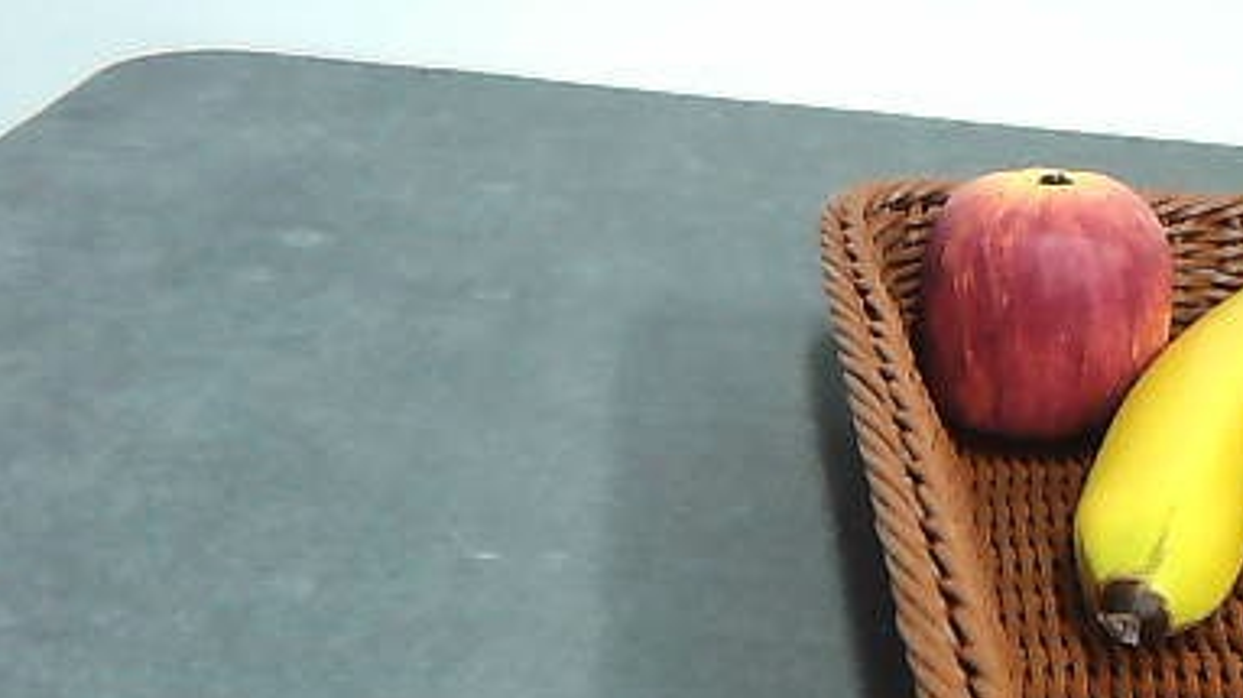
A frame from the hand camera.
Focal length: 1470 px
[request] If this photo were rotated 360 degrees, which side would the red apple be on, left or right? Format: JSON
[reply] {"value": "right"}
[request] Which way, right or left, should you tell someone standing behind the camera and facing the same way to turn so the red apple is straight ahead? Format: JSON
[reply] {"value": "right"}
